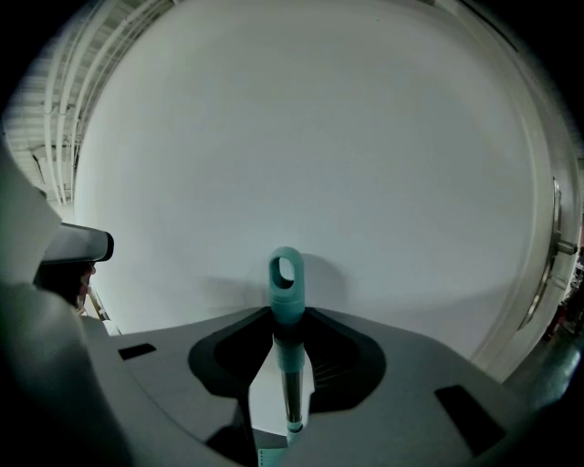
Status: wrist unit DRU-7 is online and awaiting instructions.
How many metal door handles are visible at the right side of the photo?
One
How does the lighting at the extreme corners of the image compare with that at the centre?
The corners are much darker
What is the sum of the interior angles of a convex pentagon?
The interior angles of a convex pentagon sum to 540 degrees.
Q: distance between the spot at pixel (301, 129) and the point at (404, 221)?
Around 0.089 metres
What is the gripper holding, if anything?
A teal handle with a looped end
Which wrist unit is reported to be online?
DRU-7
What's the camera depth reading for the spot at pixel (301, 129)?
Around 0.076 metres
